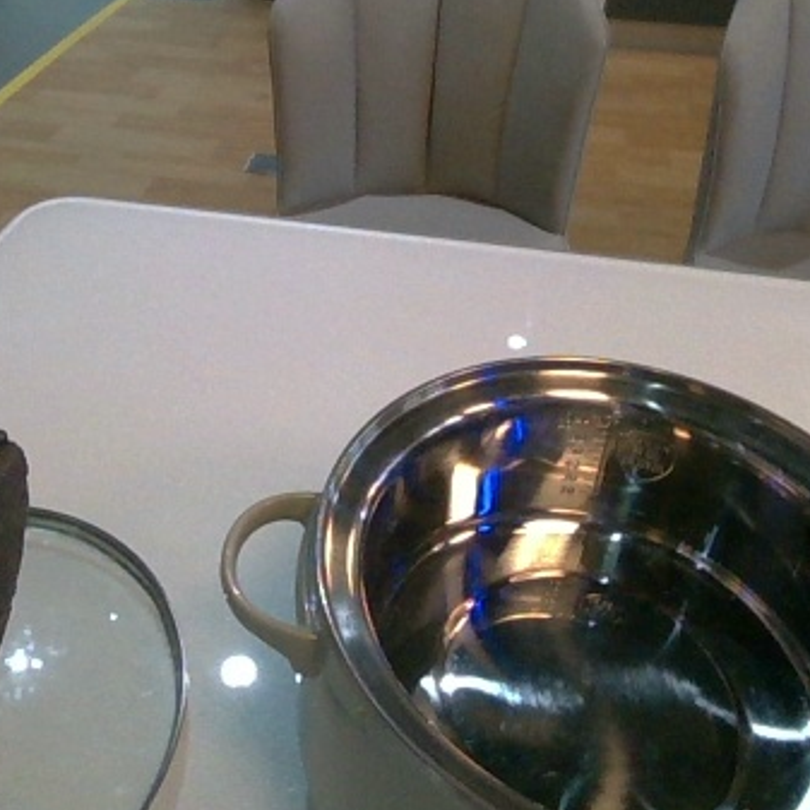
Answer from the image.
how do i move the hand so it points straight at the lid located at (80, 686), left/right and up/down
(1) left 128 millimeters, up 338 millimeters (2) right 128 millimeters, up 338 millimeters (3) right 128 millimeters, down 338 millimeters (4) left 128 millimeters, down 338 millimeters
4
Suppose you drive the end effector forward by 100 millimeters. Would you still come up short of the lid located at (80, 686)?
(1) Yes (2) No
1
